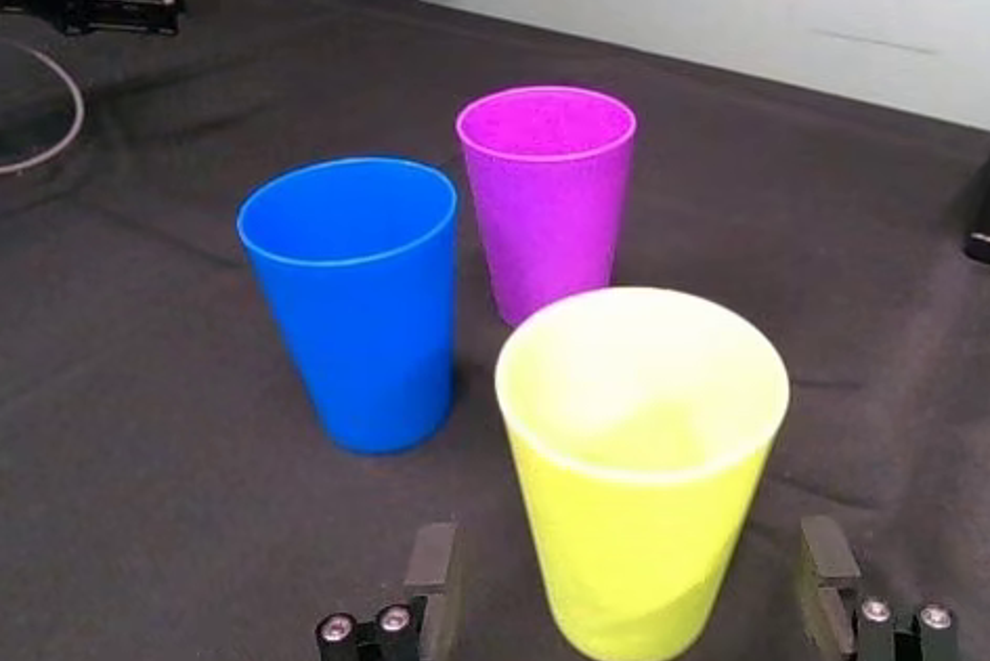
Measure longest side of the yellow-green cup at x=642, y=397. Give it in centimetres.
8.9 centimetres
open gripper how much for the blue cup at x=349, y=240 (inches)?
2.1 inches
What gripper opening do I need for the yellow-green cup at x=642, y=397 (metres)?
0.054 metres
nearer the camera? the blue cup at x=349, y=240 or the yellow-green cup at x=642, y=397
the yellow-green cup
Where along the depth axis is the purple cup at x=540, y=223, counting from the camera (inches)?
11.2 inches
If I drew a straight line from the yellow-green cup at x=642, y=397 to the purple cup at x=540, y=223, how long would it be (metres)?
0.092 metres
